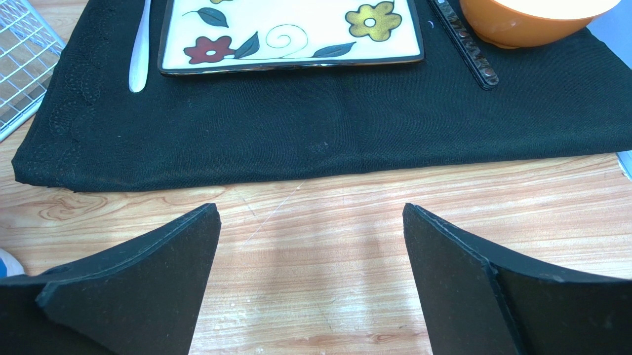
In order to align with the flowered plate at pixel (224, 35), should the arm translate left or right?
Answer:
From what I can see, left.
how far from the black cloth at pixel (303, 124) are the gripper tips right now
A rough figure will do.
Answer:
About 10 cm straight-line.
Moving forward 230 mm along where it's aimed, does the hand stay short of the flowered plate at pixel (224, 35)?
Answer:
Nope.
